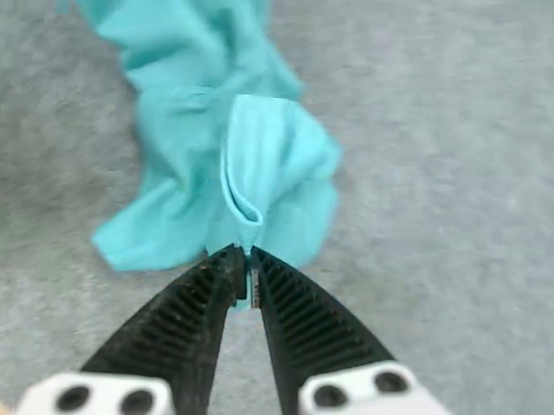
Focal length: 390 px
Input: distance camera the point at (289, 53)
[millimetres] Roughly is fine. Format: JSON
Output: {"estimate_mm": 248}
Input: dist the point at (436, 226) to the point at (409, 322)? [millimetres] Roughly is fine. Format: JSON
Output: {"estimate_mm": 81}
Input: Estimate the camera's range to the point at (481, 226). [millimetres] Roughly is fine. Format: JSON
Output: {"estimate_mm": 313}
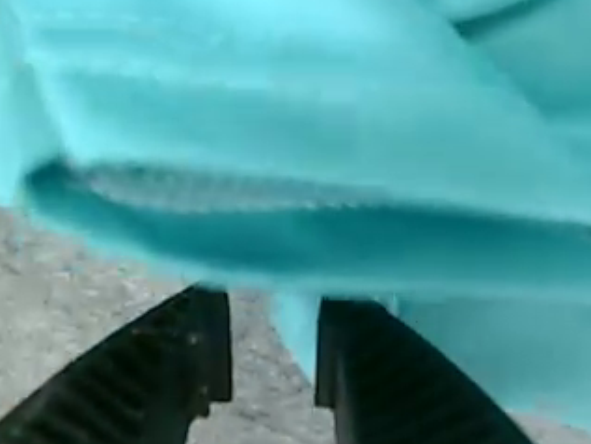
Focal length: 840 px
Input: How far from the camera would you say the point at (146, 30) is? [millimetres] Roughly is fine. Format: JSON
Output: {"estimate_mm": 100}
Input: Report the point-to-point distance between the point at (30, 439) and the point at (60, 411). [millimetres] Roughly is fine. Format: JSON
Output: {"estimate_mm": 6}
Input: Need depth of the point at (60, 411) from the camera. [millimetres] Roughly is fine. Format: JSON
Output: {"estimate_mm": 102}
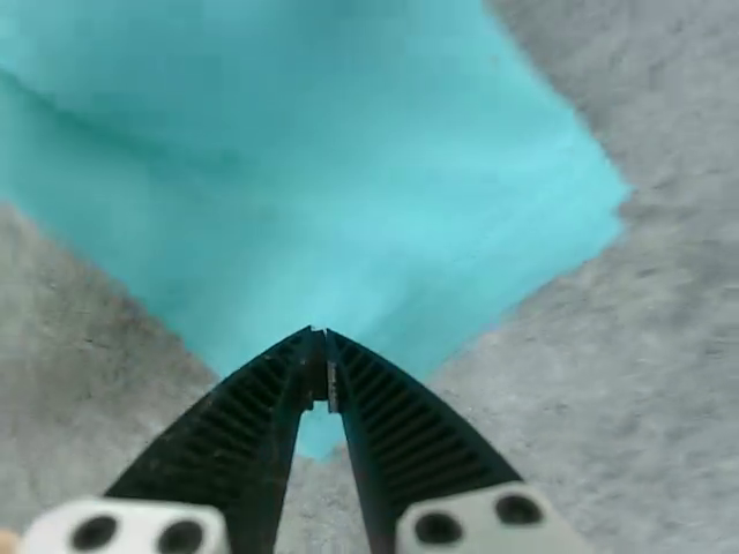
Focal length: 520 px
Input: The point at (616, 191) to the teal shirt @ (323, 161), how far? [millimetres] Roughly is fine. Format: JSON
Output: {"estimate_mm": 96}
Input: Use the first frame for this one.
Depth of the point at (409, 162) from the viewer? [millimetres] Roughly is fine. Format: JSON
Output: {"estimate_mm": 286}
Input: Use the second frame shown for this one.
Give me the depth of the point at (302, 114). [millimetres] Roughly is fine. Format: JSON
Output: {"estimate_mm": 100}
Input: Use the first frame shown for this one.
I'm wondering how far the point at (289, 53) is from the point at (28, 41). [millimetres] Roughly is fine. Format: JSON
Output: {"estimate_mm": 149}
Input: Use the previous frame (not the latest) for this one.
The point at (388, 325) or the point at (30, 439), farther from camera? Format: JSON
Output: {"estimate": "point at (388, 325)"}
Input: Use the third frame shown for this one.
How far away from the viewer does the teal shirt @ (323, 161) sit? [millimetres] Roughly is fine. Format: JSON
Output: {"estimate_mm": 171}
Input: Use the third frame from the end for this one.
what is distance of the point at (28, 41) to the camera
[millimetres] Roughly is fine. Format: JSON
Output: {"estimate_mm": 216}
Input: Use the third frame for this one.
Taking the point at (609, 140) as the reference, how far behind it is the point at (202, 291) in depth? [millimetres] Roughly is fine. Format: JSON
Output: {"estimate_mm": 26}
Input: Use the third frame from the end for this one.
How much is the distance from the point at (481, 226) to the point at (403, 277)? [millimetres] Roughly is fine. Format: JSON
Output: {"estimate_mm": 76}
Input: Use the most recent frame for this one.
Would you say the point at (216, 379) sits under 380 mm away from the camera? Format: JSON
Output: {"estimate": true}
